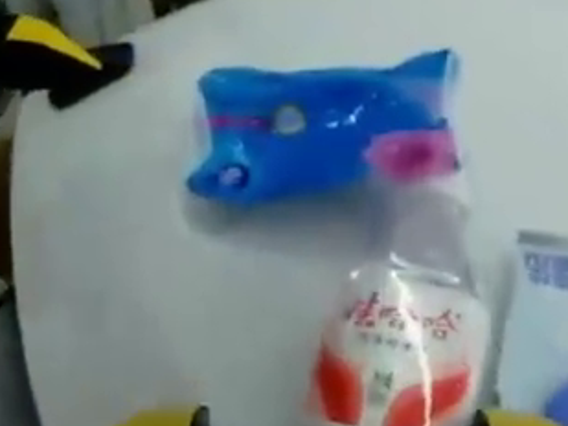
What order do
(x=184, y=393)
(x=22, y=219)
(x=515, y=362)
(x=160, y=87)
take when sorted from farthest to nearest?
(x=160, y=87), (x=22, y=219), (x=184, y=393), (x=515, y=362)

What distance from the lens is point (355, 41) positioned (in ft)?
1.02

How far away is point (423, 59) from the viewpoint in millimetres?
170

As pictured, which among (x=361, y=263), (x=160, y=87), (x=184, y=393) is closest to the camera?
(x=184, y=393)

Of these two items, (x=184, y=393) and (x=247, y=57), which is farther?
(x=247, y=57)

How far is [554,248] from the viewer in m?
0.15

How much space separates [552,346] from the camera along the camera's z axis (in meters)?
0.13

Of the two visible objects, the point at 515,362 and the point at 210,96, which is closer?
the point at 515,362

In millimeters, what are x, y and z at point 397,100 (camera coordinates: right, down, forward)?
(50, -52, 167)

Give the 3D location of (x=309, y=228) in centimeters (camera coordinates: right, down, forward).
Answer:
(1.3, 0.8, 19.6)

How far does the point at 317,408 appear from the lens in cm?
10.1

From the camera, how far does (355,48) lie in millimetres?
303

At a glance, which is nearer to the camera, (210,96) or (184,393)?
(184,393)

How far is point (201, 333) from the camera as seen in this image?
0.559ft

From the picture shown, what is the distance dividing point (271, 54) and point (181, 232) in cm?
18.6

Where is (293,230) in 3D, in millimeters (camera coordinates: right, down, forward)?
(5, 9, 197)

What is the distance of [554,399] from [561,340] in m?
0.03

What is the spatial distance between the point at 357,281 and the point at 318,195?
0.300 ft

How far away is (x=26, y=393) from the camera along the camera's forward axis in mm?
168

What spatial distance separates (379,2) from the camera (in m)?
0.36

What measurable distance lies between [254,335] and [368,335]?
73 mm

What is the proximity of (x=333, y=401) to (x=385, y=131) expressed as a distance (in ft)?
0.37

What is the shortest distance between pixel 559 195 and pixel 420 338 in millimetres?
149
